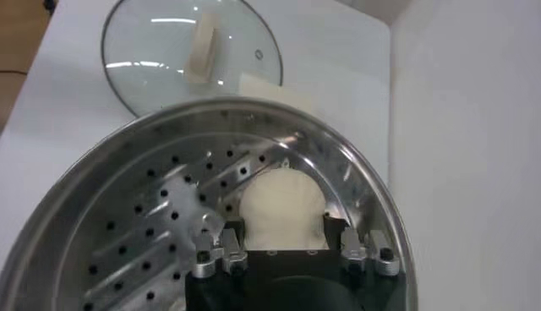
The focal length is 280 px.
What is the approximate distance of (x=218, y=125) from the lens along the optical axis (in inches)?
10.80

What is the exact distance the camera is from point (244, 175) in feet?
0.950

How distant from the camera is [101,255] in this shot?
0.755ft

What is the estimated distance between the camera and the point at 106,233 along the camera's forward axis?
0.769 feet

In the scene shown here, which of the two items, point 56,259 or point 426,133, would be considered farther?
point 426,133

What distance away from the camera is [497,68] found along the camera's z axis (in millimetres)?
405

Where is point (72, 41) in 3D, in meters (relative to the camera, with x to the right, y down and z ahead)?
(-0.293, -0.174, 0.403)

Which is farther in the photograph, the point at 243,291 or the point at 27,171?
the point at 27,171

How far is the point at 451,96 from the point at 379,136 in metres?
0.138

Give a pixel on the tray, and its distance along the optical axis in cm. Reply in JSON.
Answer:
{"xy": [153, 220], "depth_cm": 25.1}

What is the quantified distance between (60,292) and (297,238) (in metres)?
0.187

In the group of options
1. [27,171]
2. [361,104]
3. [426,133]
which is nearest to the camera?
[27,171]

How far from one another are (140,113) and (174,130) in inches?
7.59

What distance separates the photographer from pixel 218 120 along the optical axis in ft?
0.873

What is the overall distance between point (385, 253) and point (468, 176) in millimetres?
341

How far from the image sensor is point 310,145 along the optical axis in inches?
10.83

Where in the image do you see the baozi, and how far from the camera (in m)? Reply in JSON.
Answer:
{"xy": [283, 203], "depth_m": 0.229}

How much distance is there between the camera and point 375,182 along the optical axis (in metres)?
0.264

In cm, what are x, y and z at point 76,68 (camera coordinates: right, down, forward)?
(-28.2, -13.3, 39.7)
